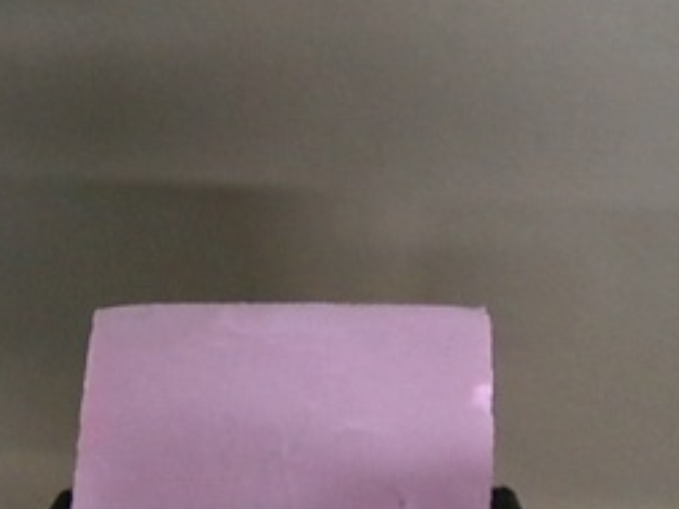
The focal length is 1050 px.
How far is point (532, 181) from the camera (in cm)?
25.3
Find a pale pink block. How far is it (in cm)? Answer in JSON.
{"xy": [284, 483], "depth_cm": 13.9}
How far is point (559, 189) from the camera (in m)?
0.25
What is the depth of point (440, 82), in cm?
24.7
